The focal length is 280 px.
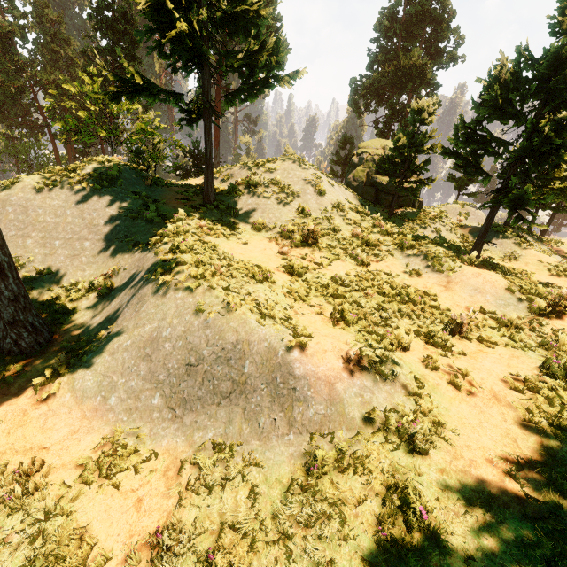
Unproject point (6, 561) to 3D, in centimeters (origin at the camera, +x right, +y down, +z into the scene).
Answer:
(-377, 378, 386)

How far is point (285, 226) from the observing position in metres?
12.2

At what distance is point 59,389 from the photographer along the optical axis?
5.89m

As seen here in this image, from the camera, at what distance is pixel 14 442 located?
520 cm

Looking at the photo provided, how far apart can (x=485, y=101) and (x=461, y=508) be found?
45.4 ft

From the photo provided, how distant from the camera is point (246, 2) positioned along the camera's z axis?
9.76 meters

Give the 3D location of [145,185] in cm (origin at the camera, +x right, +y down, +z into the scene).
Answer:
(-594, -422, 1223)

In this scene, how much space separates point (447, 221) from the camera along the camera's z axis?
17672mm

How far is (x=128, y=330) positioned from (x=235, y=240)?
5538mm

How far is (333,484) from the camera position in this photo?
14.2 feet

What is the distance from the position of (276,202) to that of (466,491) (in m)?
11.6

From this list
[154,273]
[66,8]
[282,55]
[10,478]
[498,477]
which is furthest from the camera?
[66,8]

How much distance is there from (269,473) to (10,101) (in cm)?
5719

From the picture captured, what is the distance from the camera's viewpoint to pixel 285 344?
5465 mm

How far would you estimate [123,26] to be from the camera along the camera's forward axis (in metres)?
31.4

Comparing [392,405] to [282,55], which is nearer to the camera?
[392,405]

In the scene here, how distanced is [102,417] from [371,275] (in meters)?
8.66

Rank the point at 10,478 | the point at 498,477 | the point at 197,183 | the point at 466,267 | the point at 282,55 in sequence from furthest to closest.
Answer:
the point at 197,183 → the point at 466,267 → the point at 282,55 → the point at 10,478 → the point at 498,477

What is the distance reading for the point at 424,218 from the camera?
17109mm

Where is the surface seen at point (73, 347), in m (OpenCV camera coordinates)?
(-5.56, 1.70, 7.49)

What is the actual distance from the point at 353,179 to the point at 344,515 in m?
18.9

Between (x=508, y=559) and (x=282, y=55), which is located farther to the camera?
(x=282, y=55)

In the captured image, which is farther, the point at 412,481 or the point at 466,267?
the point at 466,267
